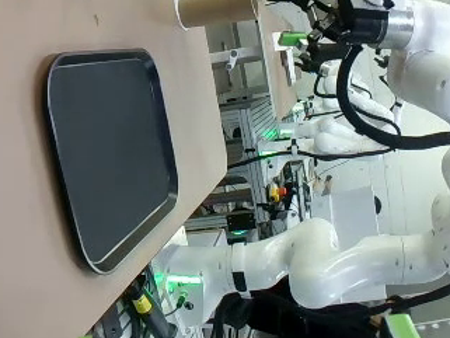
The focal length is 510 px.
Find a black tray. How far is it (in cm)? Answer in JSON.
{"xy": [107, 124], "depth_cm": 65.0}
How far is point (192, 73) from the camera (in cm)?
105.5
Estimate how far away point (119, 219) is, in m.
0.651
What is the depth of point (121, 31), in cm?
72.8
